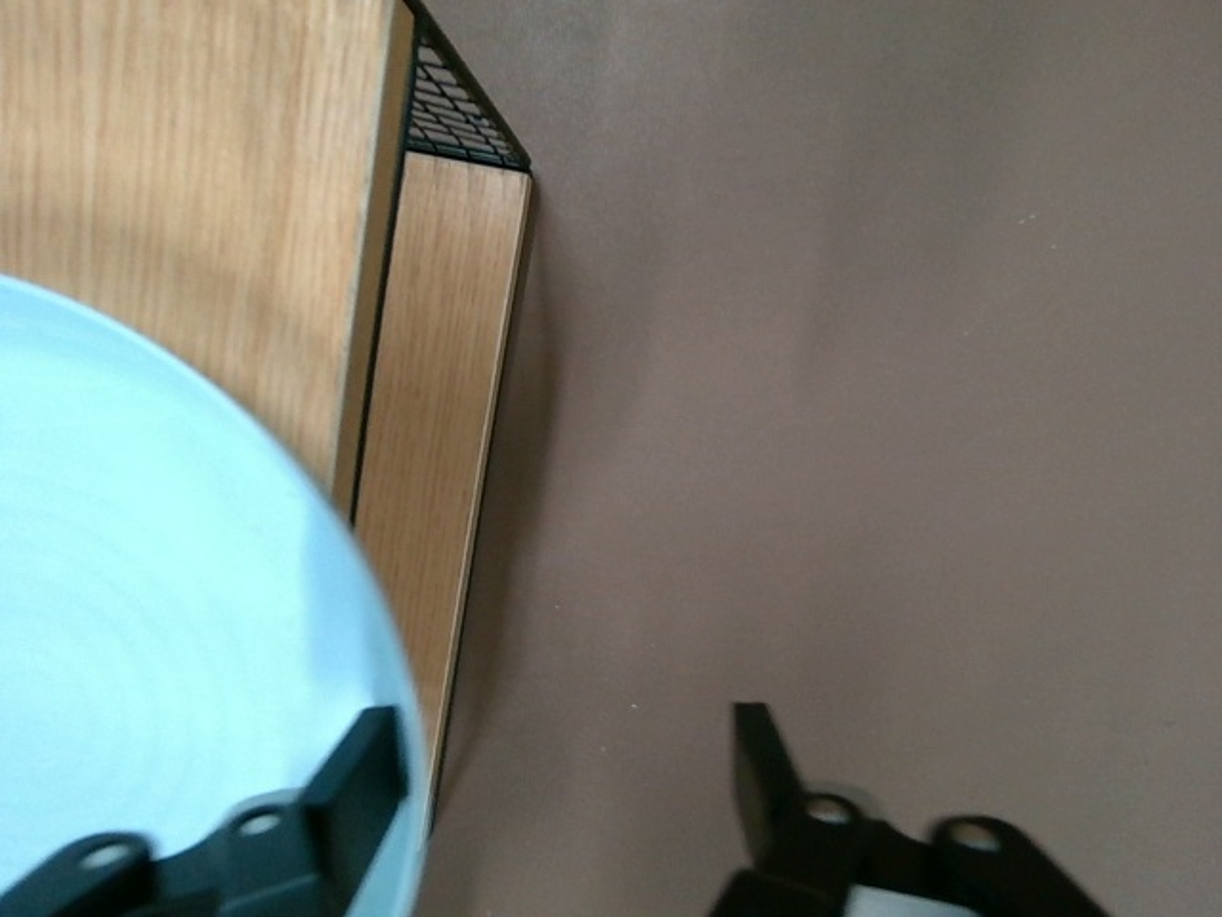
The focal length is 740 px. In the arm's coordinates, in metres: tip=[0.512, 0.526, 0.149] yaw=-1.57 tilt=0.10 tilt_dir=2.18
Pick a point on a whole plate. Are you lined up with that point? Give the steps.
Whole plate: at (197, 635)
Spot straight below the gripper: (615, 544)
Error right in the image: about -0.074 m
Error up in the image: about 0.026 m (measured in the arm's xy plane; from this camera angle, the point appears below the landing spot)
Image right, in the arm's axes = (cos(yaw), sin(yaw)) = (cos(-1.57), sin(-1.57)) = (0.001, -1.000)
Image up, in the arm's axes = (-sin(yaw), cos(yaw)) = (1.000, 0.001)
Move = error right * image right + error up * image up = -0.074 * (0.001, -1.000) + 0.026 * (1.000, 0.001) = (0.026, 0.074) m
New position = tip + move = (0.512, 0.526) + (0.026, 0.074) = (0.538, 0.600) m
Distance to move = sqrt(0.026^2 + 0.074^2) = 0.078 m
Lined up (within 0.02 m)? 0.078 >= 0.02, so no
